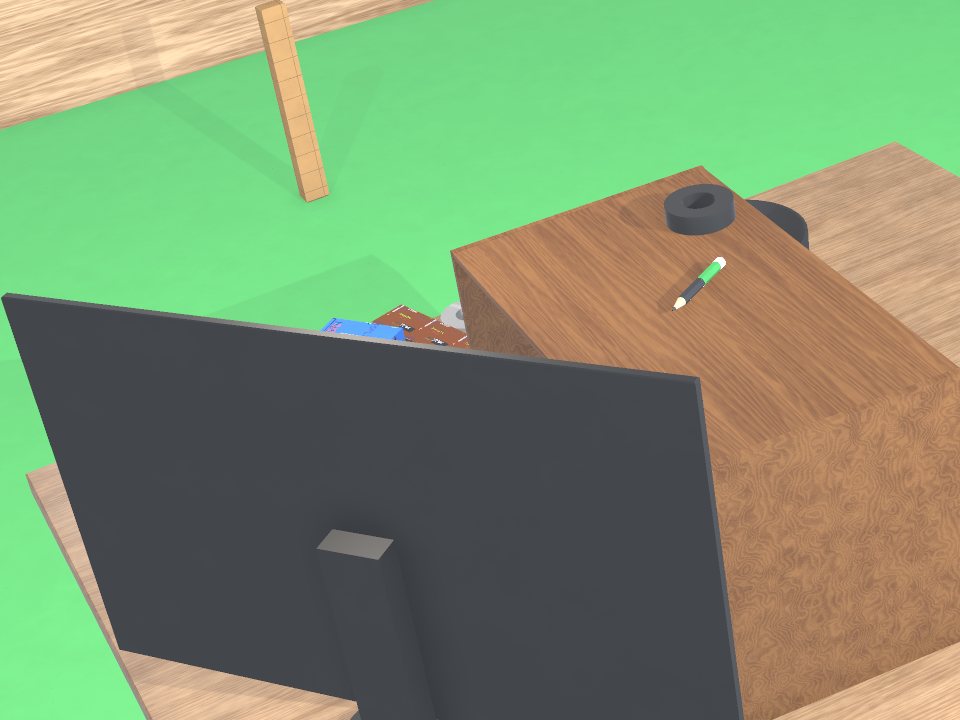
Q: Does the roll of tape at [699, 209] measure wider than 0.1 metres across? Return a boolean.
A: False
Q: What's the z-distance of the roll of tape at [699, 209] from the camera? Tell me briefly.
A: 1.86 metres or so.
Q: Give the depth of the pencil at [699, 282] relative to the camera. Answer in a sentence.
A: Its depth is about 1.77 metres.
